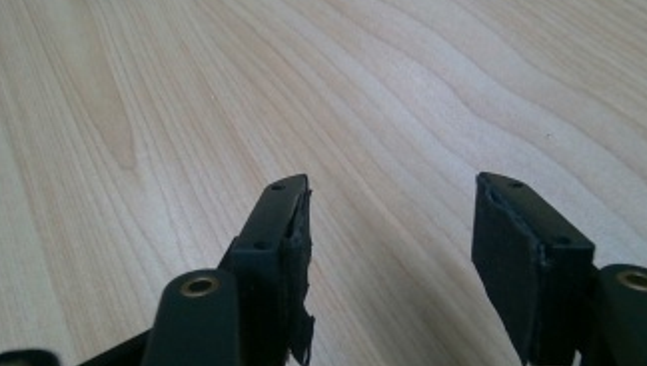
In camera coordinates, point (60, 261) has a depth of 0.15 m.
From where the picture was taken, point (116, 109) is about 0.18 m away.
A string stretched from point (172, 125) to point (492, 61) would measure 0.12 m.
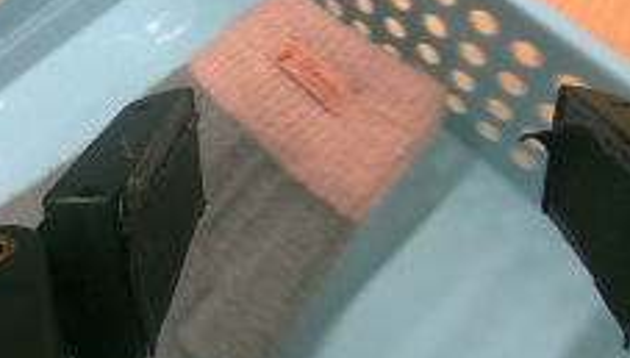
In camera coordinates, point (401, 312) has a depth of 0.21 m.
From where the picture was taken, point (412, 173) is about 0.22 m away.
A string stretched from point (389, 303) to point (367, 4) would measure 0.10 m.
